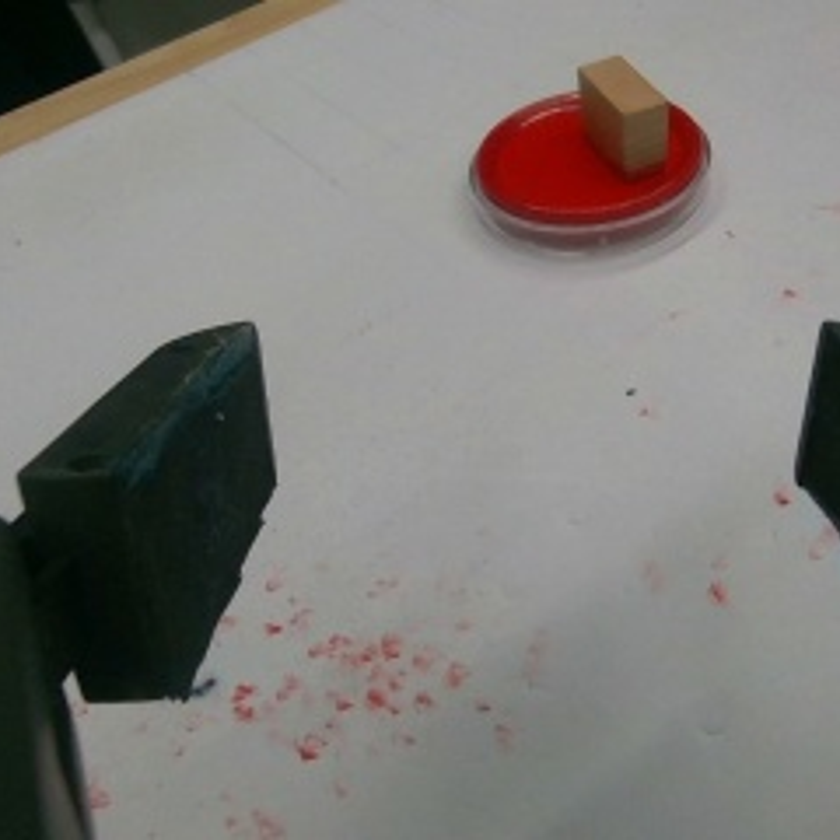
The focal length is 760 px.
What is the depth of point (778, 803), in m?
0.139
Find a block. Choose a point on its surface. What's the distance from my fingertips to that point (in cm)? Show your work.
Where the fingertips would meet: pixel (531, 387), depth ≈ 10.8 cm
Block: pixel (628, 117), depth ≈ 22.5 cm
Ahead = object depth - fingertip depth = 22.5 - 10.8 = 11.7 cm
Right of the fingertips ≈ 3.4 cm
Down from the fingertips ≈ -8.6 cm
Total distance = sqrt(ahead^2 + right^2 + down^2) = sqrt(11.7^2 + 3.4^2 + (-8.6)^2) = 14.9 cm
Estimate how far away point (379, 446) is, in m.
0.207
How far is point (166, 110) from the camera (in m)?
0.356
